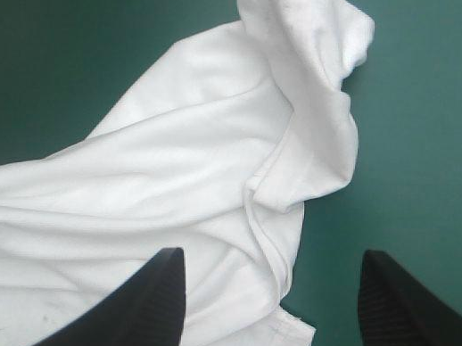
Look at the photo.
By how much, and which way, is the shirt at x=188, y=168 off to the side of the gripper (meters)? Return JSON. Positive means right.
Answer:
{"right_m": -0.056}
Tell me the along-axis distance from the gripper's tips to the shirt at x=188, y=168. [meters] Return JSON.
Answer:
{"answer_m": 0.179}
